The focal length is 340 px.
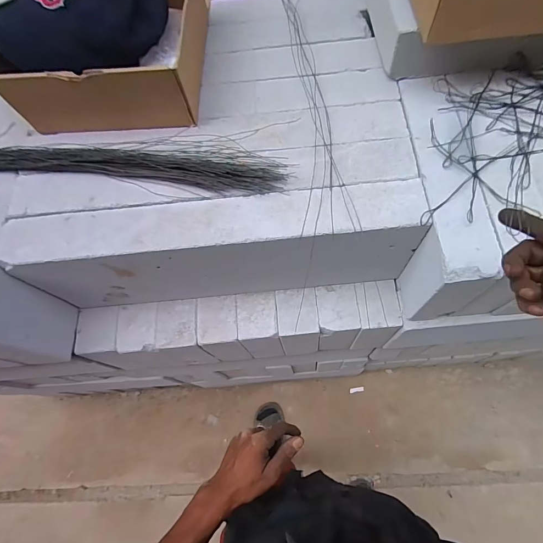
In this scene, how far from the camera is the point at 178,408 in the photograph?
4.459 feet

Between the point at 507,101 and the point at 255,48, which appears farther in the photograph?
the point at 255,48

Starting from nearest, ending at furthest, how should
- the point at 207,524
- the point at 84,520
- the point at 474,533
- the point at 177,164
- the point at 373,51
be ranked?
the point at 207,524 < the point at 177,164 < the point at 373,51 < the point at 474,533 < the point at 84,520

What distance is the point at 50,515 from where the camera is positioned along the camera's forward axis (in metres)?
1.302

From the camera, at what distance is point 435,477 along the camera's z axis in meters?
1.149

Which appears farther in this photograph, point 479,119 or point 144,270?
point 144,270

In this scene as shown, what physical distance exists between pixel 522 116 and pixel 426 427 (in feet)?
3.654

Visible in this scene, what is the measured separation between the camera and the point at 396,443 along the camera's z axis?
1.210 metres

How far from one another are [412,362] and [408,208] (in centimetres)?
87.3

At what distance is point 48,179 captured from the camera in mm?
521

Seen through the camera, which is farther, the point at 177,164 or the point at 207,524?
the point at 177,164

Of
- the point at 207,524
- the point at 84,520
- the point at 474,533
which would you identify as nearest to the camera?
the point at 207,524

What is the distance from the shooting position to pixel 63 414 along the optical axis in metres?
1.398

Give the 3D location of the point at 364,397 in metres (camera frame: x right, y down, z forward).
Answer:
(0.359, 0.484, 1.266)

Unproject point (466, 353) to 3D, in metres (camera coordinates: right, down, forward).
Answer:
(0.659, 0.280, 1.102)

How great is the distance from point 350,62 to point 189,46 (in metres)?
0.258

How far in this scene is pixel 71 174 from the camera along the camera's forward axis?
51.9 centimetres

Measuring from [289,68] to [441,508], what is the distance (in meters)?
1.380

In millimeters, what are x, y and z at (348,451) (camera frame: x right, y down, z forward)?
(290, 678, 1235)

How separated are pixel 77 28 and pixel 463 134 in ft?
1.832

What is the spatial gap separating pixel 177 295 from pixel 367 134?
43.1 cm

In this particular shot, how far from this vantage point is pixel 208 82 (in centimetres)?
59.1

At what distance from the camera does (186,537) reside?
0.376 metres
